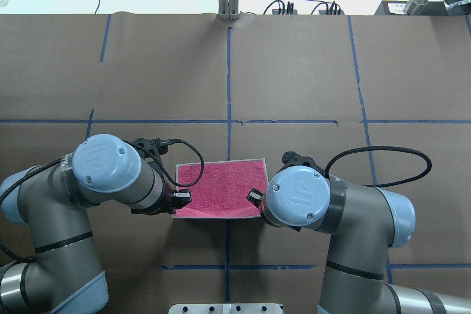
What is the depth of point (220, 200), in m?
0.812
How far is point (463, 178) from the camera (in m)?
0.842
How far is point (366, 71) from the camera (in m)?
0.967
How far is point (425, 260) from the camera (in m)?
0.766
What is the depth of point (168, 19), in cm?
102.9
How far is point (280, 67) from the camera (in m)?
0.971
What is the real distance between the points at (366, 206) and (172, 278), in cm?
52.5
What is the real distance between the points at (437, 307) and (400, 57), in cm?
81.8
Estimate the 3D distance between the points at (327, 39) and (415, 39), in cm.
29.3
